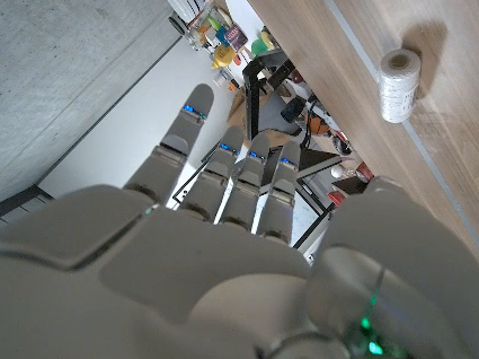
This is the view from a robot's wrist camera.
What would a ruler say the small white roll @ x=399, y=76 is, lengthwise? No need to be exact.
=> 10cm
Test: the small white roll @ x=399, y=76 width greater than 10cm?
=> no
